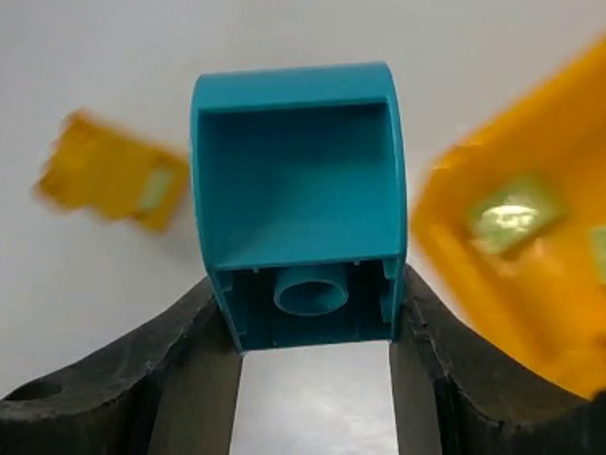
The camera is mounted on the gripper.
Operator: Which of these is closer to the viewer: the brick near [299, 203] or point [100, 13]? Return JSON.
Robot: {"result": "brick near [299, 203]"}
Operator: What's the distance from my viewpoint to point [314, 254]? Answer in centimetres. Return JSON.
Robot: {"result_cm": 9.8}
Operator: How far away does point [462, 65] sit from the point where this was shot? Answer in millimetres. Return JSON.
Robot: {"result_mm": 394}
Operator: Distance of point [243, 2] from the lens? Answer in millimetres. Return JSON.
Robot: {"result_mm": 492}
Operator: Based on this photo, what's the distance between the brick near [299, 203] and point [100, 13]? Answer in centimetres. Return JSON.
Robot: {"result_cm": 54.1}
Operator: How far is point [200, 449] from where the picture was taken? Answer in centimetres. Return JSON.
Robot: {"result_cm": 10.2}
